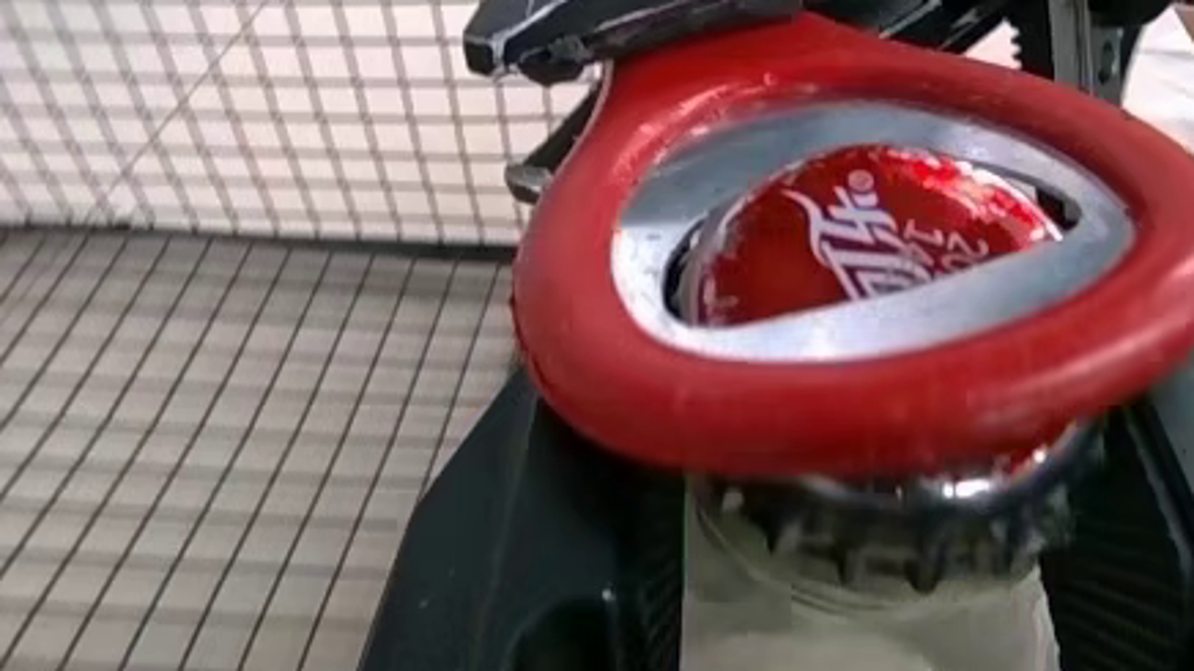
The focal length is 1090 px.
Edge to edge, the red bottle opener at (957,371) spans 1.6 in.
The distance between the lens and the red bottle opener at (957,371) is 2.2 in.
